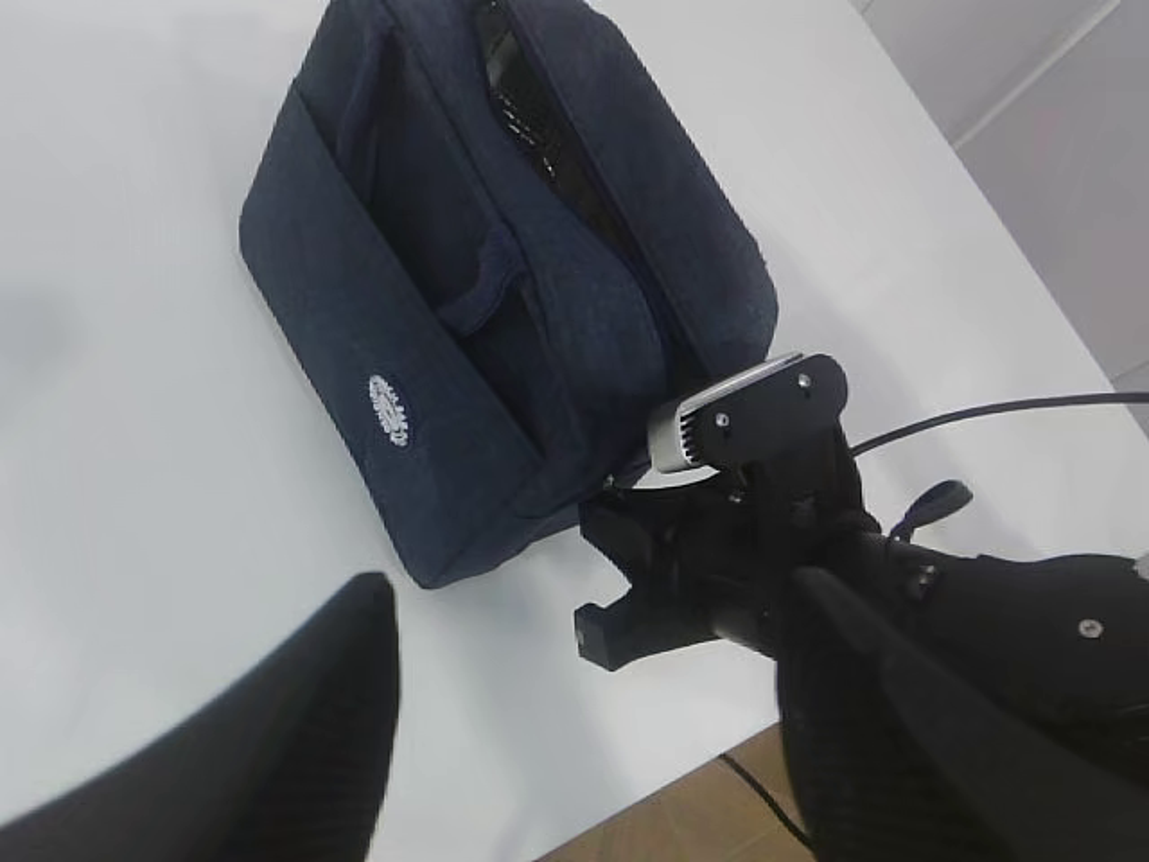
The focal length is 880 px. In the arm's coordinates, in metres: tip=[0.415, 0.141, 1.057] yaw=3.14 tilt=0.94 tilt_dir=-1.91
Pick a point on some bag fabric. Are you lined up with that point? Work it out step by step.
Bag fabric: at (499, 259)
Where the gripper would land, going straight down: (274, 803)
Gap right in the picture ≈ 0.023 m
Gap up in the picture ≈ 0.155 m
Picture right, in the arm's axes = (cos(yaw), sin(yaw)) = (cos(3.14), sin(3.14)) = (-1.000, 0.002)
Picture up, in the arm's axes = (-sin(yaw), cos(yaw)) = (-0.002, -1.000)
Move = gap right × picture right + gap up × picture up = 0.023 × (-1.000, 0.002) + 0.155 × (-0.002, -1.000) = (-0.023, -0.155) m
Target = tip + move = (0.415, 0.141) + (-0.023, -0.155) = (0.392, -0.014) m
Distance to move = √((-0.023)² + (-0.155)²) = 0.157 m
Lined up (within 0.02 m)? 0.157 ≥ 0.02, so no
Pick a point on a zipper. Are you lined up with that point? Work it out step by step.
Zipper: at (532, 115)
Where the gripper would land, going straight down: (274, 803)
Gap right in the picture ≈ 0.036 m
Gap up in the picture ≈ 0.236 m
Picture right, in the arm's axes = (cos(yaw), sin(yaw)) = (cos(3.14), sin(3.14)) = (-1.000, 0.002)
Picture up, in the arm's axes = (-sin(yaw), cos(yaw)) = (-0.002, -1.000)
Move = gap right × picture right + gap up × picture up = 0.036 × (-1.000, 0.002) + 0.236 × (-0.002, -1.000) = (-0.036, -0.236) m
Target = tip + move = (0.415, 0.141) + (-0.036, -0.236) = (0.379, -0.095) m
Distance to move = √((-0.036)² + (-0.236)²) = 0.239 m
Lined up (within 0.02 m)? 0.239 ≥ 0.02, so no
